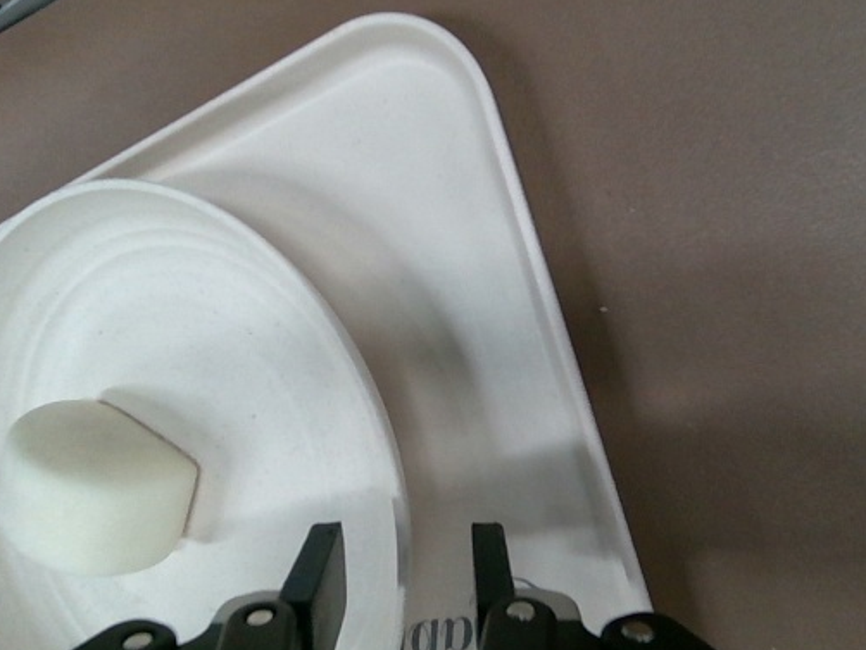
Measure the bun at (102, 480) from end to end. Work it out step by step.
Real span ≈ 5.6 cm
Endpoints: (102, 404), (102, 575)
Span in pixels = 575 − 404 = 171 px
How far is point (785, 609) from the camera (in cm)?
15.9
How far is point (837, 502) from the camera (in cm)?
15.3
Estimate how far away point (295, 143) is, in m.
0.20
